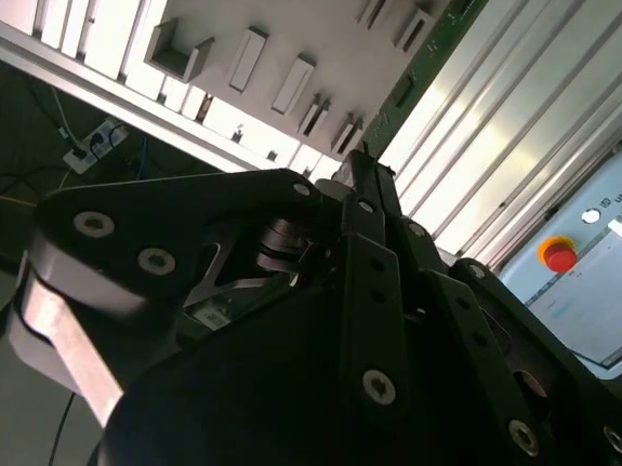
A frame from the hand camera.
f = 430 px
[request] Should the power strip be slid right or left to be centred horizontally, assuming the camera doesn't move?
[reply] Right
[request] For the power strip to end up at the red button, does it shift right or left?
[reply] Right
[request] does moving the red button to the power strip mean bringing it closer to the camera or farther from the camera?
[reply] Farther
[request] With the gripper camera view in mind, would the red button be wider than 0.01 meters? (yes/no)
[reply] Yes
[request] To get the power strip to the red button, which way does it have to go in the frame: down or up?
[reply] Down
